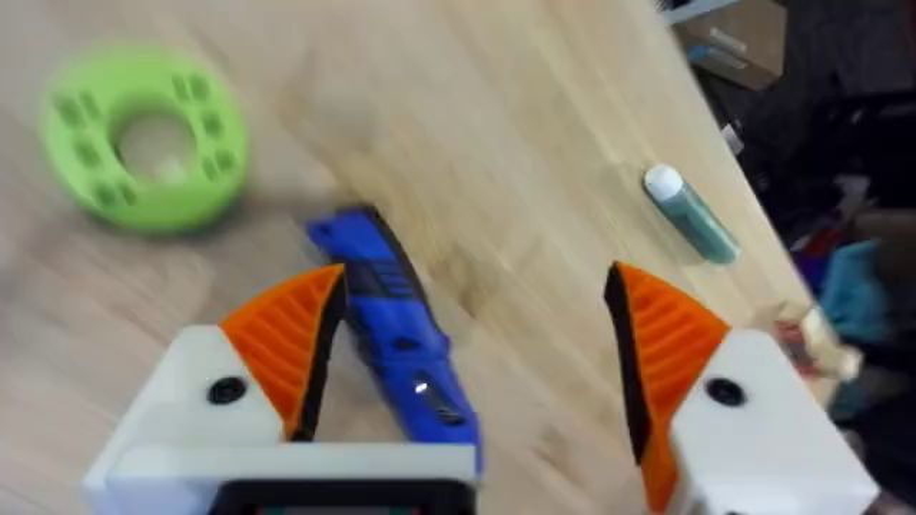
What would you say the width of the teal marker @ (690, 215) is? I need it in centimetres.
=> 3.4cm
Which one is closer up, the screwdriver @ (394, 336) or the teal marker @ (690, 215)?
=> The screwdriver
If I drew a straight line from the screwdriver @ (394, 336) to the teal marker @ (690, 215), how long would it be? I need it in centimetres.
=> 30.4cm
